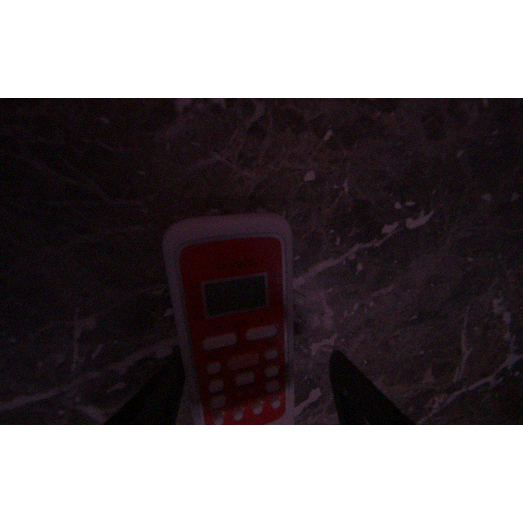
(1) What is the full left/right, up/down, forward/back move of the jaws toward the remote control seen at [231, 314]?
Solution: Should be 0.4 inches to the left, 1.2 inches up and 0.0 inches back.
